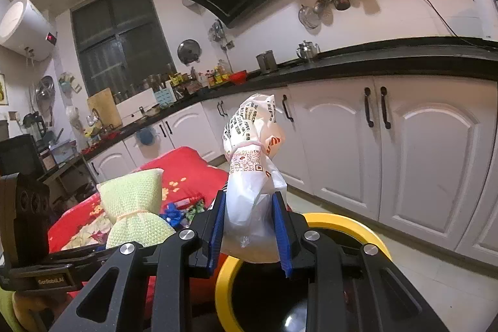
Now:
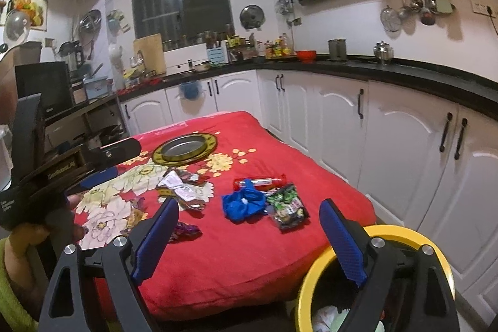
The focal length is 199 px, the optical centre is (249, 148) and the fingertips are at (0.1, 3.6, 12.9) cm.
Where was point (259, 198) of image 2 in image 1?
[177, 215]
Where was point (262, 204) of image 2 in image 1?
[179, 219]
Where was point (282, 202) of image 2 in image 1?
[193, 215]
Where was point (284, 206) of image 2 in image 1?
[193, 217]
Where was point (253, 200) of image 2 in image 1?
[174, 217]
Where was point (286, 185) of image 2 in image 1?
[198, 200]
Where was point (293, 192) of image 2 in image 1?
[201, 204]
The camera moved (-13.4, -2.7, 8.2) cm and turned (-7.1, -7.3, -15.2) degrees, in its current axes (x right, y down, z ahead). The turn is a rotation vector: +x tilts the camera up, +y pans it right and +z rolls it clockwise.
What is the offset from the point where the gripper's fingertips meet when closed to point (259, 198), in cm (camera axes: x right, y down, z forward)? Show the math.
Match in image 1: (177, 215)
Lens distortion: too large to triangulate
Estimated depth: about 30.6 cm
Right of the camera: about 1.6 cm
Down from the camera: about 7.9 cm
Offset = (right, down, depth) - fingertips = (1.6, 7.9, 30.6) - (0.1, 3.6, 12.9) = (1.5, 4.3, 17.7) cm
Would the fingertips close on that exact spot? no
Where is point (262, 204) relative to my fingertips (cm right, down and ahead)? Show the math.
Match in image 1: (179, 219)
Lens distortion: too large to triangulate
Estimated depth: about 29.5 cm
Right of the camera: about 2.1 cm
Down from the camera: about 8.7 cm
Offset = (right, down, depth) - fingertips = (2.1, 8.7, 29.5) - (0.1, 3.6, 12.9) = (2.0, 5.1, 16.6) cm
Would the fingertips close on that exact spot? no
